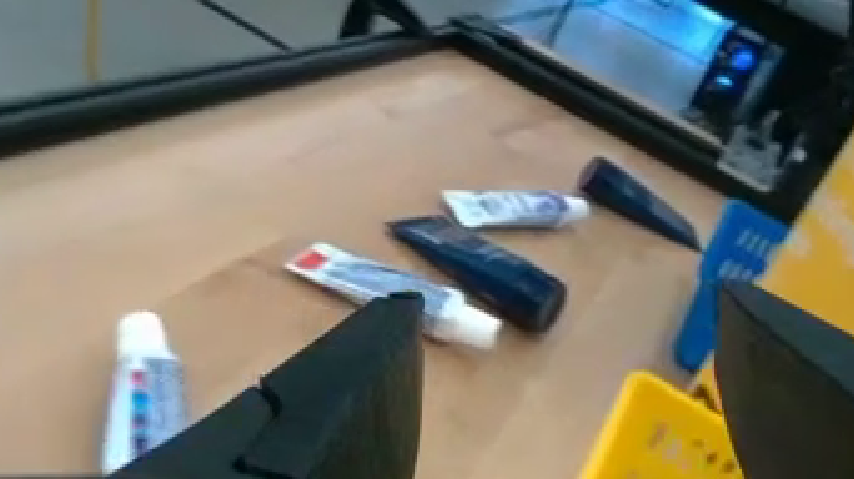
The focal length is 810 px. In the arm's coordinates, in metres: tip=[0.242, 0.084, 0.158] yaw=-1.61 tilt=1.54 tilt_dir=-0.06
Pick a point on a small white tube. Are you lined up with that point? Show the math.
Small white tube: pixel (146, 417)
Where the gripper would land if lowered straight down: below the image
Error right in the image: about -0.068 m
Error up in the image: about 0.113 m
Image right, in the arm's axes = (cos(yaw), sin(yaw)) = (cos(-1.61), sin(-1.61)) = (-0.039, -0.999)
Image up, in the arm's axes = (-sin(yaw), cos(yaw)) = (0.999, -0.039)
Move = error right * image right + error up * image up = -0.068 * (-0.039, -0.999) + 0.113 * (0.999, -0.039) = (0.116, 0.064) m
New position = tip + move = (0.242, 0.084) + (0.116, 0.064) = (0.358, 0.148) m
Length of the move = sqrt(0.116^2 + 0.064^2) = 0.132 m
Lined up (within 0.02 m)? 0.132 >= 0.02, so no
